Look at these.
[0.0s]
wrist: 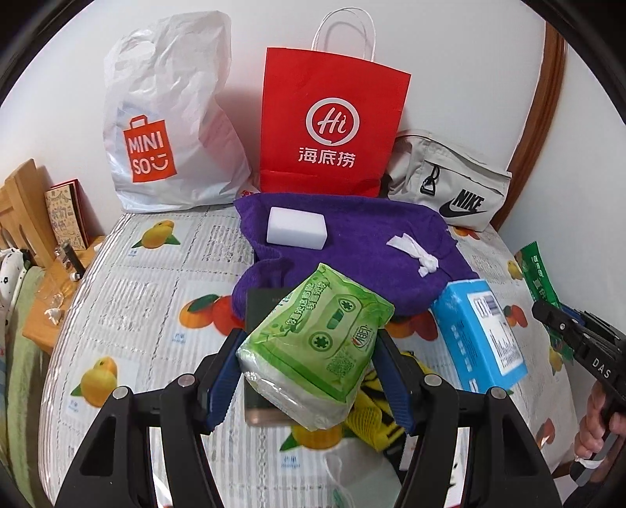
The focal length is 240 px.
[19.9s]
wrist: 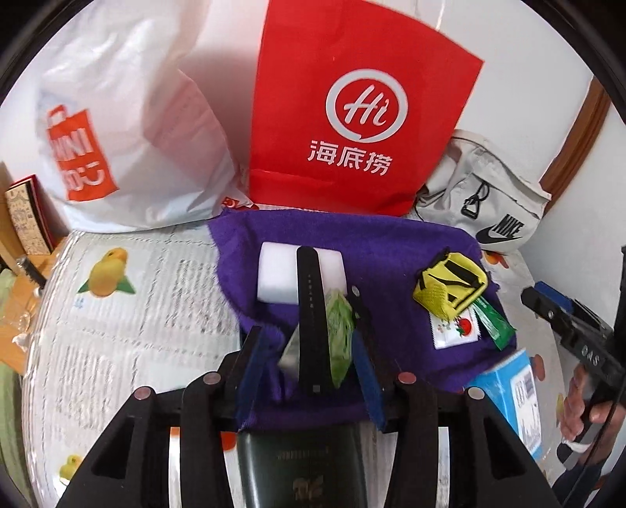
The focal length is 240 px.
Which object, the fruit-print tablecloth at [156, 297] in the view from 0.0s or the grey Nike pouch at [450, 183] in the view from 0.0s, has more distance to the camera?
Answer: the grey Nike pouch
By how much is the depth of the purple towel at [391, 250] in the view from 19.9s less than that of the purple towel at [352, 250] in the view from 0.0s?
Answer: 0.056 meters
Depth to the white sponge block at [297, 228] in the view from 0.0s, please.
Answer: approx. 0.322 meters
